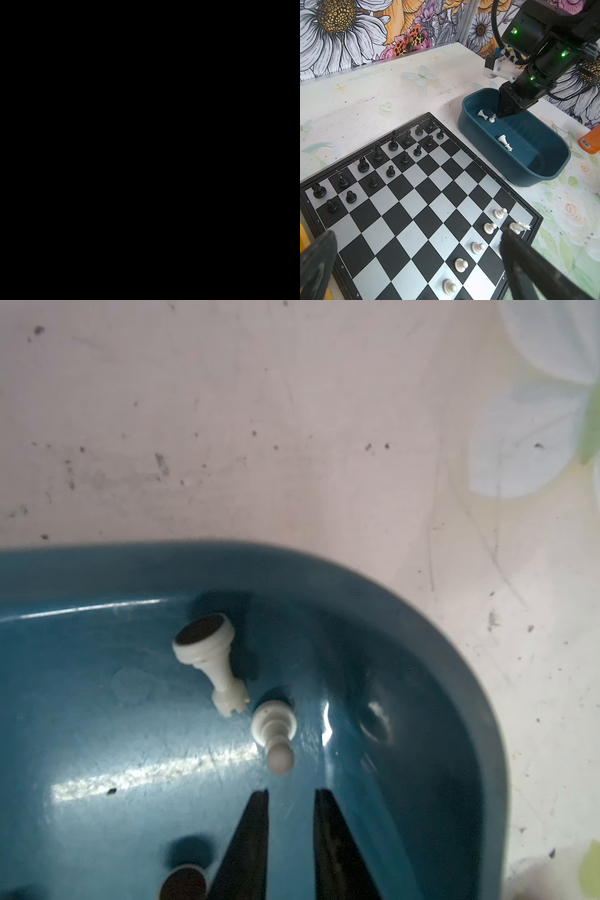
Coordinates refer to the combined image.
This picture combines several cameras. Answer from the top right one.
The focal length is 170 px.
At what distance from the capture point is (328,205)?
0.23m

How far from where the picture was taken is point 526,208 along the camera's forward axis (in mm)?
365

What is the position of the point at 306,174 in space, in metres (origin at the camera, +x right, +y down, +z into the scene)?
(-0.262, 0.043, 0.266)

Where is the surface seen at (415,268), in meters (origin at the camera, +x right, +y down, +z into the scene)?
(-0.052, 0.158, 0.240)

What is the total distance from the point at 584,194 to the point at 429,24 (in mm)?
696

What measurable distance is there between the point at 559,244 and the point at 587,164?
0.892ft

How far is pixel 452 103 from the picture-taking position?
513mm

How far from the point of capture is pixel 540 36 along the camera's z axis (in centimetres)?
30.4

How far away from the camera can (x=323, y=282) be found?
70mm

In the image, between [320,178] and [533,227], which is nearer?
[320,178]

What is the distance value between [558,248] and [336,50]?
0.68 metres

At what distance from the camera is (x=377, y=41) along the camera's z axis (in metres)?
0.51

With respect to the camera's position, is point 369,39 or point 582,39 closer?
point 582,39

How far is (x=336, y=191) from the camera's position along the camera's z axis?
252 mm

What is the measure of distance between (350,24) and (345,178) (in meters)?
0.40

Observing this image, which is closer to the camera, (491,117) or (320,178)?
(320,178)

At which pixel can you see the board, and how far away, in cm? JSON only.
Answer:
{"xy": [406, 207], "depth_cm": 28.0}

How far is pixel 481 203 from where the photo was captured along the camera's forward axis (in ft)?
1.10
